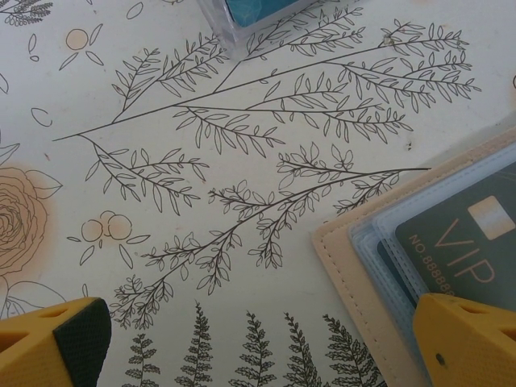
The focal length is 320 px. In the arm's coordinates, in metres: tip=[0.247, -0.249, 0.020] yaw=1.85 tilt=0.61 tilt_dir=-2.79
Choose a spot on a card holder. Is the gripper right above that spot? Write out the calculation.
Card holder: at (343, 269)
Spot straight below the gripper: (263, 303)
Offset right in the picture ≈ 0.027 m
Offset up in the picture ≈ 0.011 m
Picture right, in the arm's axes = (cos(yaw), sin(yaw)) = (cos(1.85), sin(1.85)) = (-0.276, 0.961)
Picture up, in the arm's axes = (-sin(yaw), cos(yaw)) = (-0.961, -0.276)
Move = offset right * picture right + offset up * picture up = 0.027 * (-0.276, 0.961) + 0.011 * (-0.961, -0.276) = (-0.018, 0.023) m
Goal = tip + move = (0.247, -0.249) + (-0.018, 0.023) = (0.229, -0.226) m
Distance to move = sqrt((-0.018)^2 + 0.023^2) = 0.029 m
Lined up (within 0.02 m)? 0.029 >= 0.02, so no
